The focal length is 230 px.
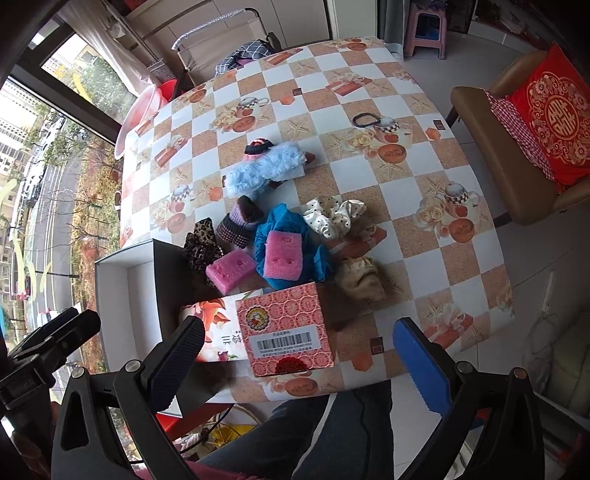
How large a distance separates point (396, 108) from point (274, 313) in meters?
0.422

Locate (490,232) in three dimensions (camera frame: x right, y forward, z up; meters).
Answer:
(0.328, 0.283, 0.035)

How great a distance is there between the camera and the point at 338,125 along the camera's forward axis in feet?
1.190

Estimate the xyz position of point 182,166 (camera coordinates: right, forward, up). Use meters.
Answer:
(-0.248, 0.420, 0.184)

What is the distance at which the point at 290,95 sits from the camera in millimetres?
394

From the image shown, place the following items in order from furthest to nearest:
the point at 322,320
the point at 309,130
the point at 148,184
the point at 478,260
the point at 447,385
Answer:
1. the point at 148,184
2. the point at 309,130
3. the point at 478,260
4. the point at 322,320
5. the point at 447,385

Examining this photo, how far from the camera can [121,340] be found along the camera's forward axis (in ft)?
1.130

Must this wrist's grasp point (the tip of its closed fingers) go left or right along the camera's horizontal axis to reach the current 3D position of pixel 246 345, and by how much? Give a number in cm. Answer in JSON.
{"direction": "left", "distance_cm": 4.7}

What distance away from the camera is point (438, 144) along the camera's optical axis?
320 mm

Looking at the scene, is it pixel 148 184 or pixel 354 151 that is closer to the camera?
pixel 354 151

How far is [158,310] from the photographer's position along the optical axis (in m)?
0.272

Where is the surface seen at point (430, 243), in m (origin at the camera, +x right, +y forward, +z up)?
(0.203, 0.307, 0.014)

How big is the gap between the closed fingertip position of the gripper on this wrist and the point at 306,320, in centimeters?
5.9

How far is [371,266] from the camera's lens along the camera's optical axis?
290 mm

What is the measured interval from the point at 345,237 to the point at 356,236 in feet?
0.053

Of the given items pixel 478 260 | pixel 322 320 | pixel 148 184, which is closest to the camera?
pixel 322 320

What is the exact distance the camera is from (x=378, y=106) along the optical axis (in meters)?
0.352

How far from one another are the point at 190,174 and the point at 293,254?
30.2 centimetres

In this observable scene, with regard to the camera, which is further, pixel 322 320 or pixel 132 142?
pixel 132 142

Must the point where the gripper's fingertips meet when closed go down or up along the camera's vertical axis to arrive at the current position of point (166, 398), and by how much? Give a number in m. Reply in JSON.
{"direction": "down", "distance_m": 0.024}

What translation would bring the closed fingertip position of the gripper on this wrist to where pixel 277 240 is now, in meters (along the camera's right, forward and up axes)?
(-0.027, 0.154, 0.051)

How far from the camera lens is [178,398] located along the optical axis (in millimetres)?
248

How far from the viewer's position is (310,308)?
185mm

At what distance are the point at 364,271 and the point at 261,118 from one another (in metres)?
0.353

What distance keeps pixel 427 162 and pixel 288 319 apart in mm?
341

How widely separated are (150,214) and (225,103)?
0.995 ft

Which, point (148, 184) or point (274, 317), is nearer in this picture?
point (274, 317)
